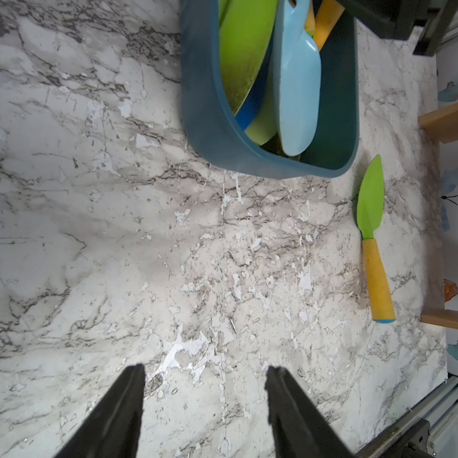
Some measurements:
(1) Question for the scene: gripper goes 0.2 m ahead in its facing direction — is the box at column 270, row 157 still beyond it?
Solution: no
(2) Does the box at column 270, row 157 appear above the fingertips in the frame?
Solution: Yes.
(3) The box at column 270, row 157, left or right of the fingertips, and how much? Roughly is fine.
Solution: Compared with the fingertips, the box at column 270, row 157 sits off to the side by 4 cm to the right.
